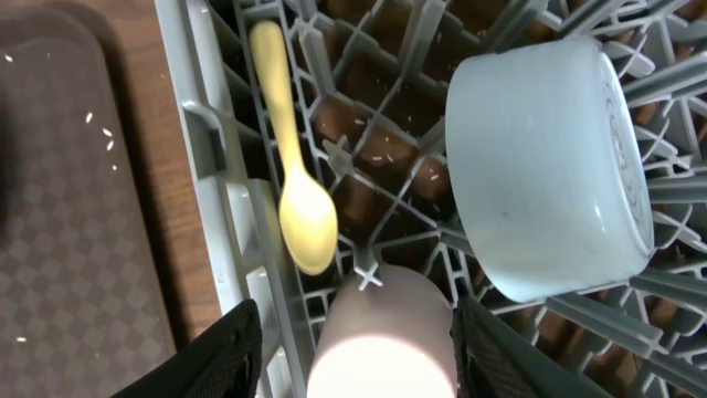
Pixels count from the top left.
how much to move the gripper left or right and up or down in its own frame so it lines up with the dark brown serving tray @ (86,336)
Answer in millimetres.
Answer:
It's 178 mm to the left and 114 mm down in the gripper's frame.
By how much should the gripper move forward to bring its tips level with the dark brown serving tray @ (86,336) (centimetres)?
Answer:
Still 10.5 cm.
